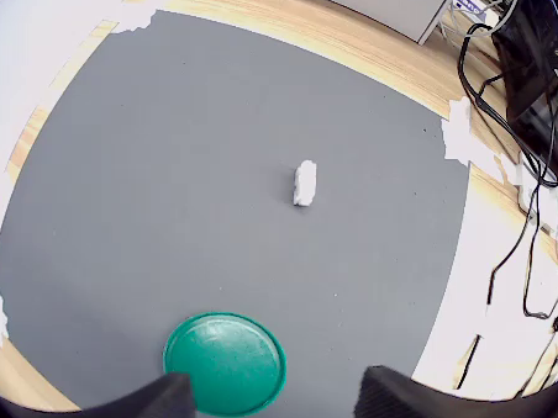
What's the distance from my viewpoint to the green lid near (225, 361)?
roughly 21.5 cm

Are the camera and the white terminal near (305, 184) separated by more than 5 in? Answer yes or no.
yes

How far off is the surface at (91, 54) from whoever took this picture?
roughly 27.0 cm

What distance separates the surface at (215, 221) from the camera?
roughly 24.4 cm

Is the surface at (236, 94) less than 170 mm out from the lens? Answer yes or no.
no

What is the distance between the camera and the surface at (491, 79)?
roughly 31.6 cm

